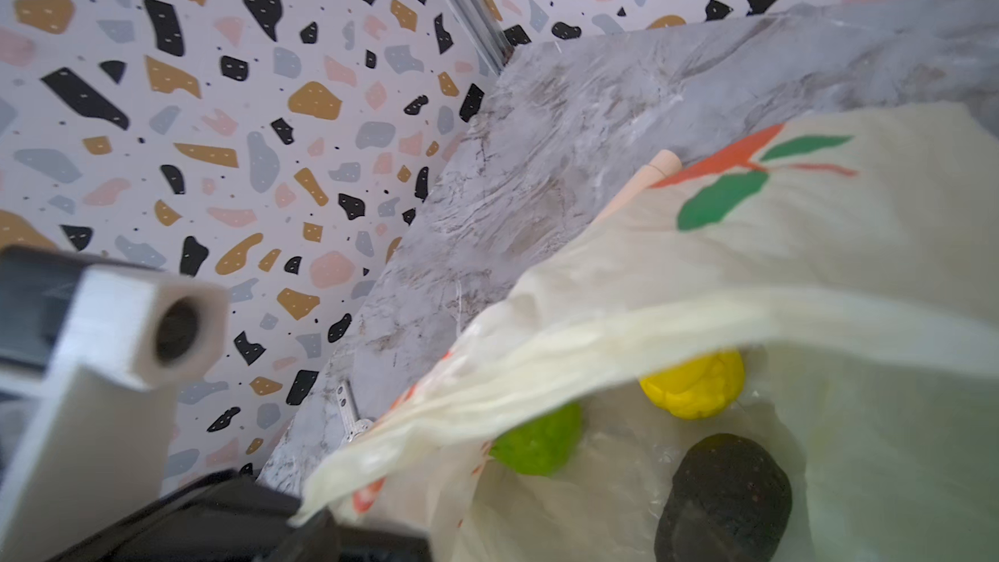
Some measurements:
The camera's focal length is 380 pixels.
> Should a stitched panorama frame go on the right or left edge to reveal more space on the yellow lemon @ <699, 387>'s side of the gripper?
right
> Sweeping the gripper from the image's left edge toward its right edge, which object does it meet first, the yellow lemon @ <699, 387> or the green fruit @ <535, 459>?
the green fruit
